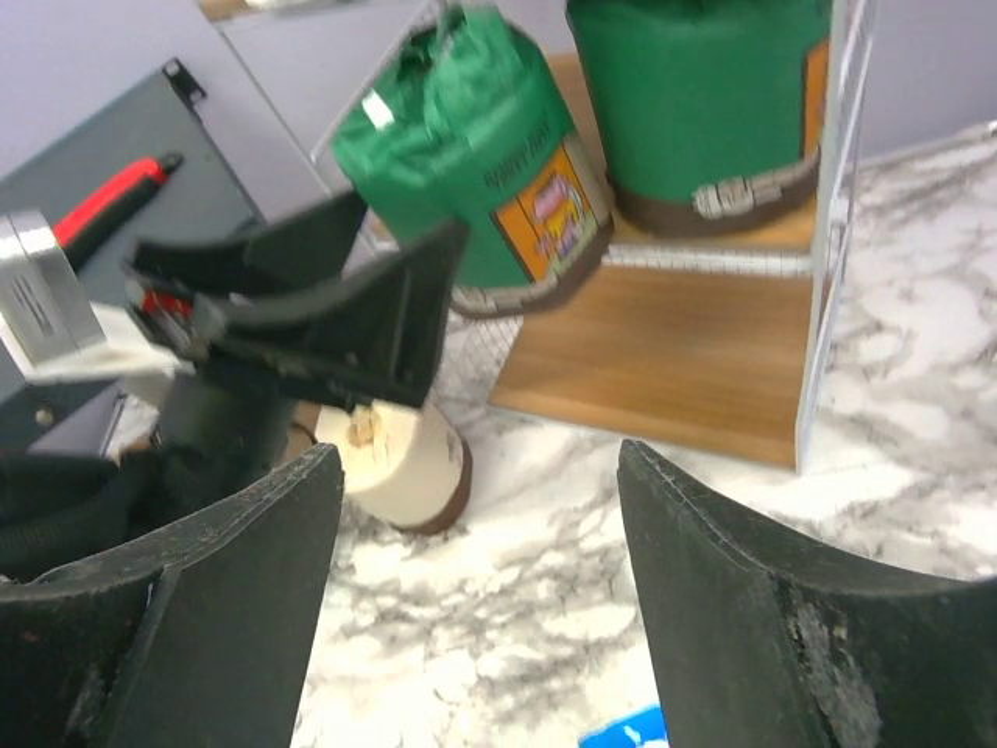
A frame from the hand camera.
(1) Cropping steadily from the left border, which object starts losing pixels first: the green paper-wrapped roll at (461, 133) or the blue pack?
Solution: the green paper-wrapped roll
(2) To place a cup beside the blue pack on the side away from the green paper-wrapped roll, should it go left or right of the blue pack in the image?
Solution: right
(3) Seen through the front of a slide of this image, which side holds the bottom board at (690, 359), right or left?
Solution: right
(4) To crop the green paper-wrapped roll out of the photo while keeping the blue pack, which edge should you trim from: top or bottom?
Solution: top
